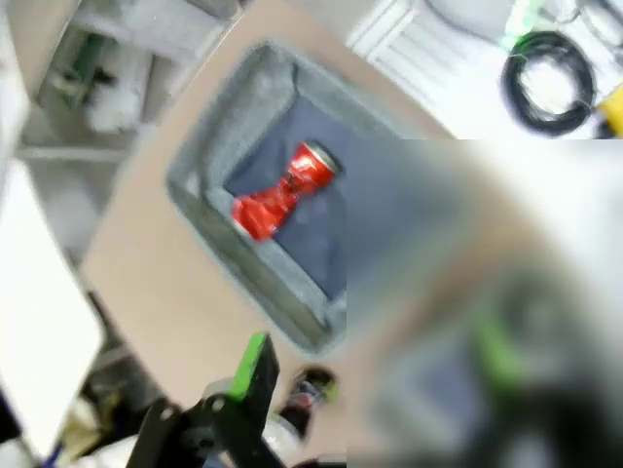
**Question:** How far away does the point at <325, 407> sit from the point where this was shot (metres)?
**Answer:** Close to 0.410 m.

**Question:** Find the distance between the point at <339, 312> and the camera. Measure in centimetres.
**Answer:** 40.1 cm or so.

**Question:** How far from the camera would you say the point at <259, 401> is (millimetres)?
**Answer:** That's 110 mm.

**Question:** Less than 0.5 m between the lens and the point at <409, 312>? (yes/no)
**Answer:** Yes.

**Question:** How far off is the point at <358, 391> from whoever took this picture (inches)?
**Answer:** Roughly 15.7 in from the viewpoint.

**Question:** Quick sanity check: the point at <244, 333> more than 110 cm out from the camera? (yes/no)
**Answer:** No.

